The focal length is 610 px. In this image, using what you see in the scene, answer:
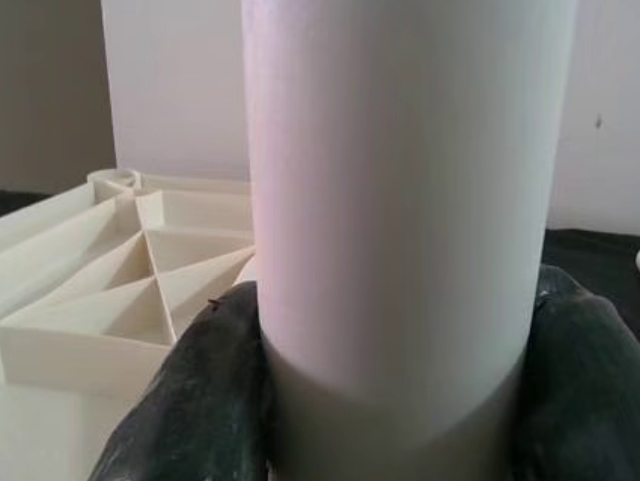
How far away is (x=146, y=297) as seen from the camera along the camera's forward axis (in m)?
0.36

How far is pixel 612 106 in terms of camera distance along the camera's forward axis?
21.84 inches

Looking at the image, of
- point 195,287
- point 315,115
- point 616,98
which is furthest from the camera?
point 616,98

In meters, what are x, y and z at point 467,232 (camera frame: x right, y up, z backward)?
(0.015, 0.001, -0.061)

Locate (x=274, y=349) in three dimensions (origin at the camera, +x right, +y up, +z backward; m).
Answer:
(-0.005, -0.013, -0.072)

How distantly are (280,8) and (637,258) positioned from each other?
50.3 cm

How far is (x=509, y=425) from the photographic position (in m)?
0.07

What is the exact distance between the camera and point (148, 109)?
671 millimetres

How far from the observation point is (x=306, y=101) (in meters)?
0.06

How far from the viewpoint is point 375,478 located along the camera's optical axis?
70 mm

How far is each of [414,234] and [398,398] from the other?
1.9cm

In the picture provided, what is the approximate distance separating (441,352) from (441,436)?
0.01 m

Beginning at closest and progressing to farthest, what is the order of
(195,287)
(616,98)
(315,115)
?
(315,115) → (195,287) → (616,98)

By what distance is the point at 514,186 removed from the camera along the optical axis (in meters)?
0.06

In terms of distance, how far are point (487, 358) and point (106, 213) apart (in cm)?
50.4

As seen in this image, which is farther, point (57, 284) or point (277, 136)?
point (57, 284)

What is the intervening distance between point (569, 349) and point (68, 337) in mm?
290

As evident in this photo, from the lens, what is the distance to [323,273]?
6.4 centimetres

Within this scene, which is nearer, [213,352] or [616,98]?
[213,352]

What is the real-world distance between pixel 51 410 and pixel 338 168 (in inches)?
10.56

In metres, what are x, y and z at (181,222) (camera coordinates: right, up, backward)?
(-0.124, 0.016, -0.545)

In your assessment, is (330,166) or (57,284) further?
(57,284)

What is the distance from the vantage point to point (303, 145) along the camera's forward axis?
0.06 metres
